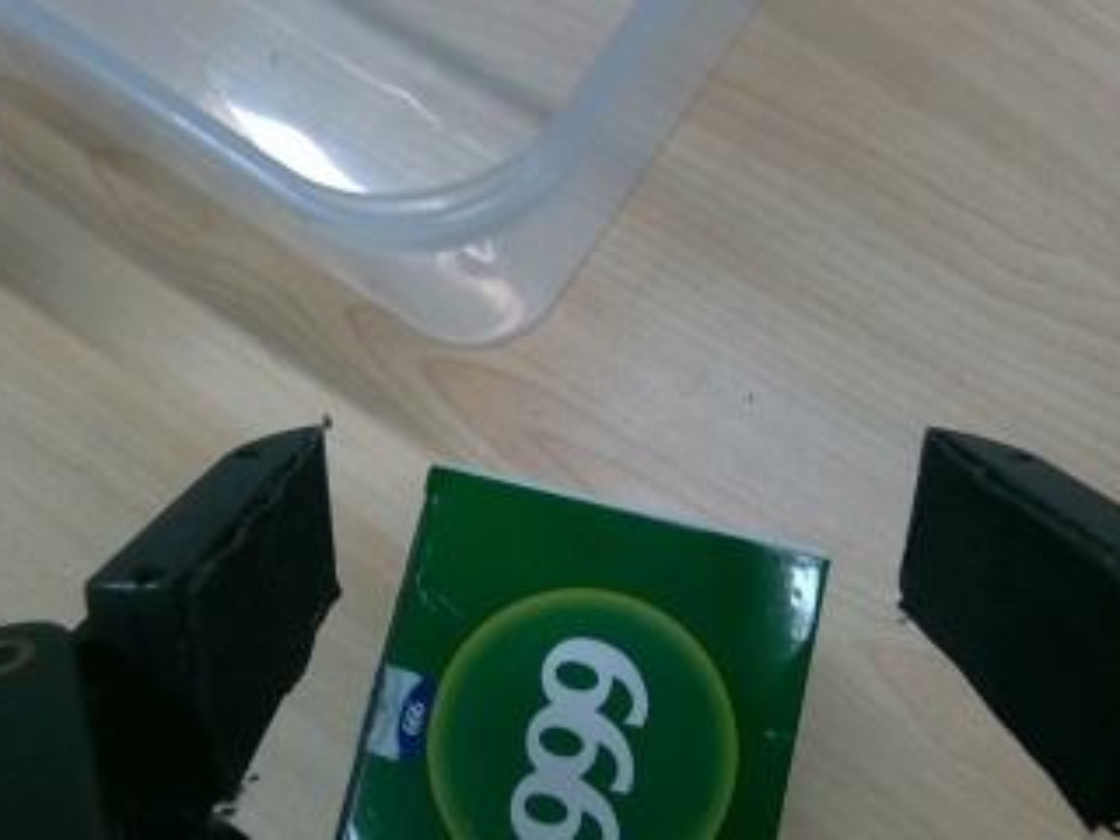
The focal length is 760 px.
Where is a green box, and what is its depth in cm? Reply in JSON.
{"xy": [593, 691], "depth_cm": 13.3}
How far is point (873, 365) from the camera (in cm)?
21.9
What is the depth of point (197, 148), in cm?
23.3
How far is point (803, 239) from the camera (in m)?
0.226
